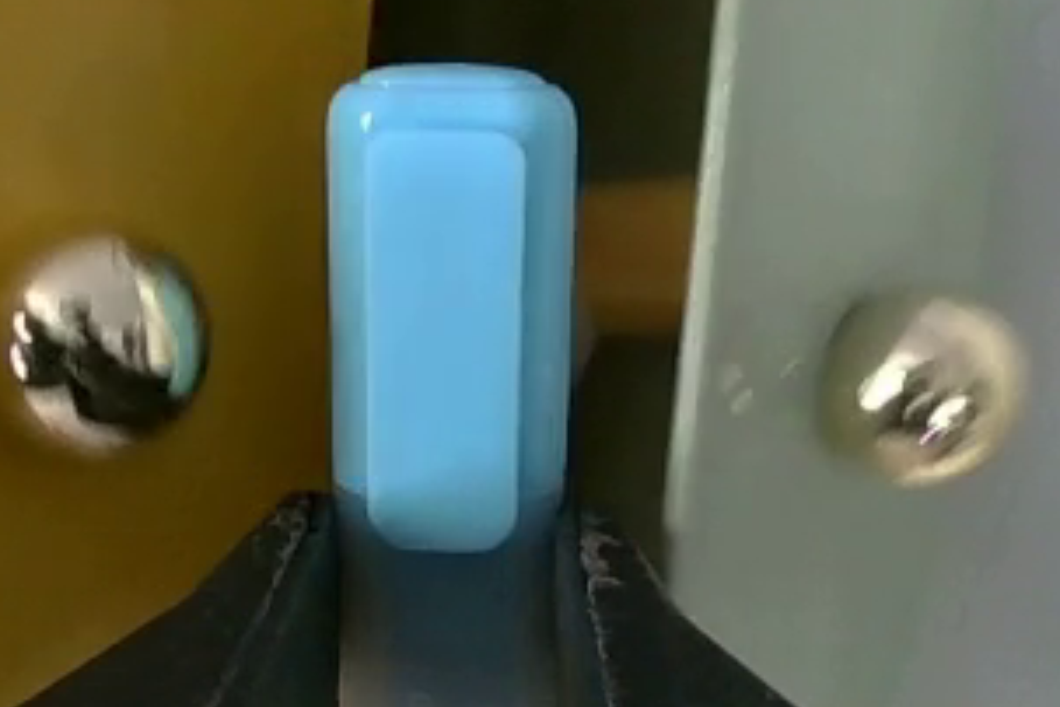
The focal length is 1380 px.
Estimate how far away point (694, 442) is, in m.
0.135
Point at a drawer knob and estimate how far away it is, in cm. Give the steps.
Position in the image: (921, 397)
Edge pixels: (823, 390), (1023, 390)
Apparent size = 1023 - 823 = 200 px
Real size: about 2.1 cm
Depth = focal length * real size / apparent size = 1380 * 2.1 / 200 = 14.5 cm
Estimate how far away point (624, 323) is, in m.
0.208
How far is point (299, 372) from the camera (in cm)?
15.0
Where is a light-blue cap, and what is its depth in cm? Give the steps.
Position in the image: (446, 155)
Edge pixels: (453, 64), (453, 551)
Apparent size = 551 - 64 = 487 px
Real size: about 4.6 cm
Depth = focal length * real size / apparent size = 1380 * 4.6 / 487 = 13.0 cm
